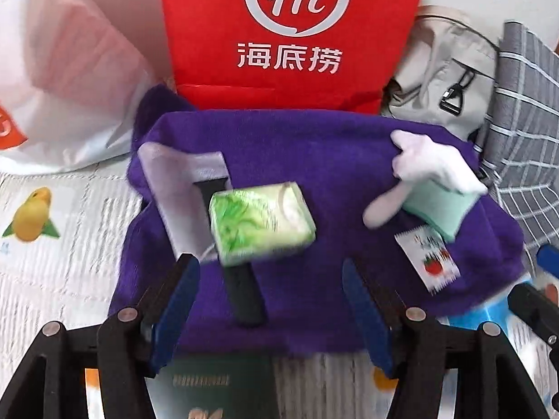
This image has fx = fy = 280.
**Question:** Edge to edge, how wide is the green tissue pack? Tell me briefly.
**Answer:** Probably around 3.0 inches.

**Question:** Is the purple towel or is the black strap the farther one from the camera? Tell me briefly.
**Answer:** It's the purple towel.

